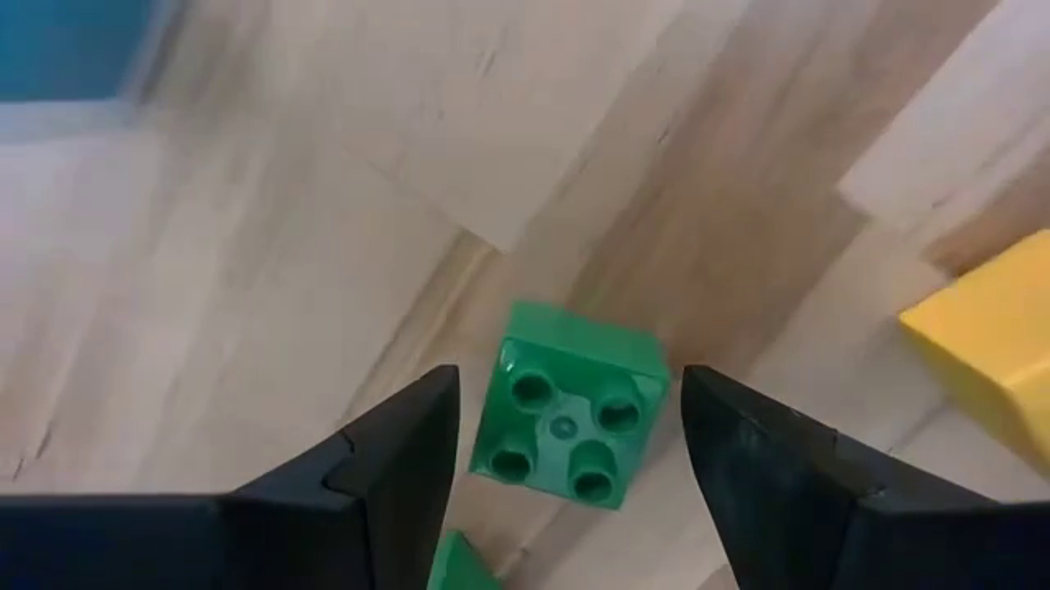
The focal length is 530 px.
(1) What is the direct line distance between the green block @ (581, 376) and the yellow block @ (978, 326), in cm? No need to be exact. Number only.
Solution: 7
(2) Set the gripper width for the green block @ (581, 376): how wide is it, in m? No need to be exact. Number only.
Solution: 0.03
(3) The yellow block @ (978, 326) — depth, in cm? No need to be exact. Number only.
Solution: 9
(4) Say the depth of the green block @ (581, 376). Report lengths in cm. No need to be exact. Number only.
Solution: 9
